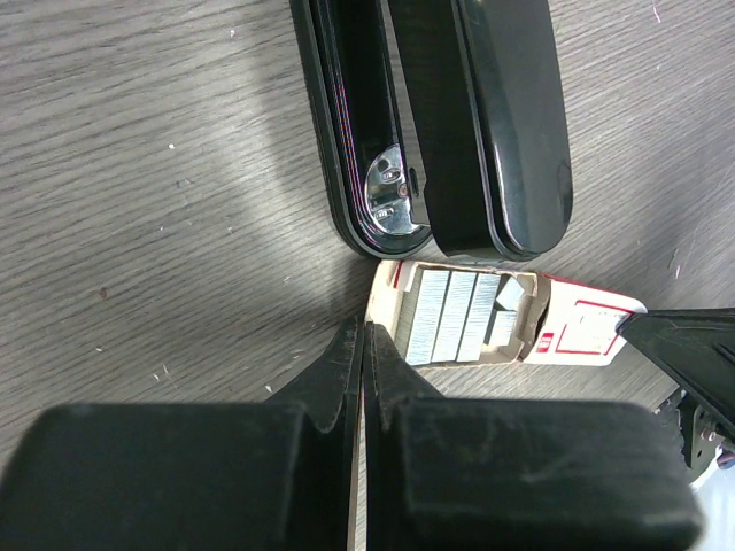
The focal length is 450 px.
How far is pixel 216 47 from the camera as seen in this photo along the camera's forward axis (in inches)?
4.45

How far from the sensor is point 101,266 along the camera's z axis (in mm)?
113

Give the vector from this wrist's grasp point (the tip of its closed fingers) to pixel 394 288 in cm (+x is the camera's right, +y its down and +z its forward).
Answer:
(1.1, -1.3, 0.5)

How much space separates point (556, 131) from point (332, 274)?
79 mm

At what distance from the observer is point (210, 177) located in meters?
0.120

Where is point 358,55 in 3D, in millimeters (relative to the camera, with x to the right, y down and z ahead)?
(-2, -61, 124)

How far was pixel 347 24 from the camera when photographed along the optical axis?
0.395 feet

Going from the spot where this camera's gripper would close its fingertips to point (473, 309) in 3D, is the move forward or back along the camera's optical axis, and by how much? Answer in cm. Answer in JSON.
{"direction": "forward", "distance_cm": 2.3}

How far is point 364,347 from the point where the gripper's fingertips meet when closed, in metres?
0.034

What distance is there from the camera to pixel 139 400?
12.6 centimetres

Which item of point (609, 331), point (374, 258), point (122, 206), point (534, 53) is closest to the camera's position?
point (534, 53)

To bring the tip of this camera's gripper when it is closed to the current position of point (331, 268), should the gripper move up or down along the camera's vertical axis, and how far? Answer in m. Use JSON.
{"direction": "up", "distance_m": 0.020}

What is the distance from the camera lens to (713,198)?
0.871 feet

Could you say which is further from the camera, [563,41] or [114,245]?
[563,41]

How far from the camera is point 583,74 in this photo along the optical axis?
18.3 cm

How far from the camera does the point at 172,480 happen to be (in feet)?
0.101

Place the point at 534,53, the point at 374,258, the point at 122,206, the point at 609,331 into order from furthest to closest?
the point at 609,331, the point at 374,258, the point at 122,206, the point at 534,53

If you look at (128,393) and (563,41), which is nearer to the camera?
(128,393)

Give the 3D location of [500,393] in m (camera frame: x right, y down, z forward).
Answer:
(0.061, 0.053, 0.207)

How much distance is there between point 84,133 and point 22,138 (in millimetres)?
12

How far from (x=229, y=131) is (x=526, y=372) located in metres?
0.170

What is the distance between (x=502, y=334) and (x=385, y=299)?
0.061 meters

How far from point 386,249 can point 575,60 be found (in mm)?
115

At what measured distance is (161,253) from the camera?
0.390 ft

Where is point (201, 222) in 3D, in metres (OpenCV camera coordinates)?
(-0.045, -0.015, 0.122)

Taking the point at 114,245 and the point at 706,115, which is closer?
the point at 114,245

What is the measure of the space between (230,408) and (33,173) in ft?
0.325
